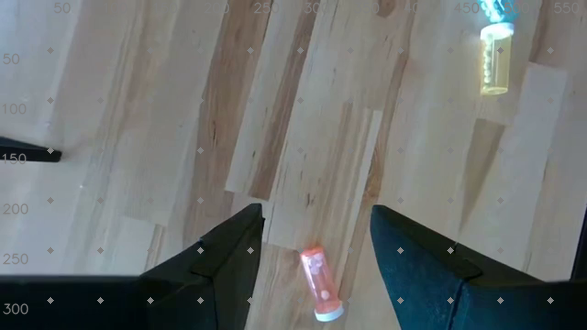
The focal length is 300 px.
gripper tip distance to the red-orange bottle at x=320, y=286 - 20.2 centimeters
